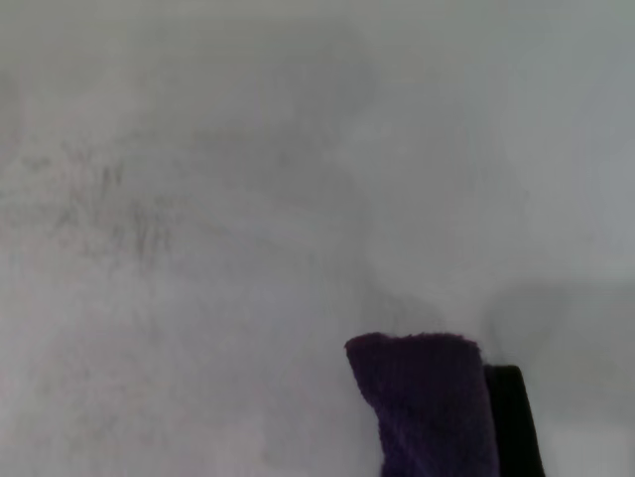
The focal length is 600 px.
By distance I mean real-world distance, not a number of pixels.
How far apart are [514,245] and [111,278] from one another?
0.160 metres

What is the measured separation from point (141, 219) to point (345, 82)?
0.106m

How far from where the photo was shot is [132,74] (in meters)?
0.265

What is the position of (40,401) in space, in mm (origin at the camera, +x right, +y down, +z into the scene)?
(-102, 58, 218)

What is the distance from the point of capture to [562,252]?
9.53 inches

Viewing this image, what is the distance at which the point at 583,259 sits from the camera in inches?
9.50

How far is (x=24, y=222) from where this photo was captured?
24.1 cm

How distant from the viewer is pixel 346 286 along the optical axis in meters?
0.236

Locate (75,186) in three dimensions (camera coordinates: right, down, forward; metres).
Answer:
(-0.101, -0.022, 0.247)

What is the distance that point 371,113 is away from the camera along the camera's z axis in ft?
0.858

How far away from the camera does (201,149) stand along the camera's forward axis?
0.254 meters

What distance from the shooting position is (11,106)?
0.845ft

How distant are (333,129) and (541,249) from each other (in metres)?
0.099

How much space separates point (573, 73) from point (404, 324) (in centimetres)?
13.9
